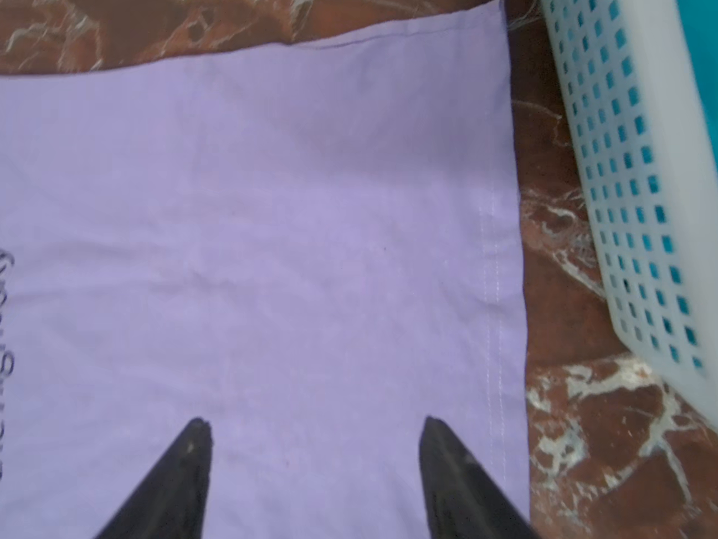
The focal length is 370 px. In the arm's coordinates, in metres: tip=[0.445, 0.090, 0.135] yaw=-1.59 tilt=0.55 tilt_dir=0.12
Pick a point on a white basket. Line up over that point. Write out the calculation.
White basket: at (627, 176)
Spot straight below the gripper: (327, 332)
Error right in the picture ≈ 0.126 m
Error up in the picture ≈ 0.071 m
Picture right, in the arm's axes = (cos(yaw), sin(yaw)) = (cos(-1.59), sin(-1.59)) = (-0.019, -1.000)
Picture up, in the arm's axes = (-sin(yaw), cos(yaw)) = (1.000, -0.019)
Move = error right × picture right + error up × picture up = 0.126 × (-0.019, -1.000) + 0.071 × (1.000, -0.019) = (0.069, -0.127) m
Goal = tip + move = (0.445, 0.090) + (0.069, -0.127) = (0.514, -0.037) m
Length of the move = √(0.069² + (-0.127)²) = 0.145 m
Lined up already (within 0.02 m)? 0.145 ≥ 0.02, so no
